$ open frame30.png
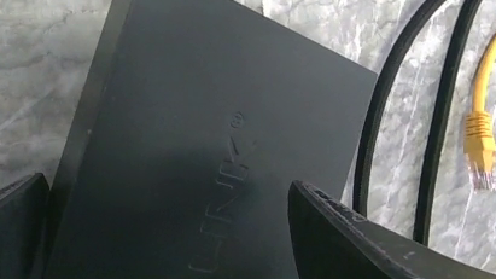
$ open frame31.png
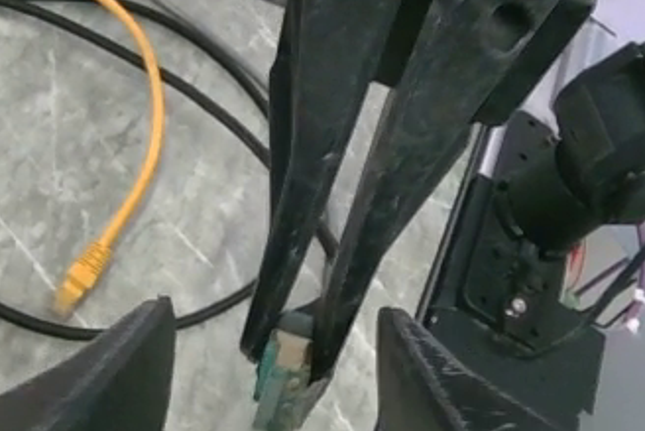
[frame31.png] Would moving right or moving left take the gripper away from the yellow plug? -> right
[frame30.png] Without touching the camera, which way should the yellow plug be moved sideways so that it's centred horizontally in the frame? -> left
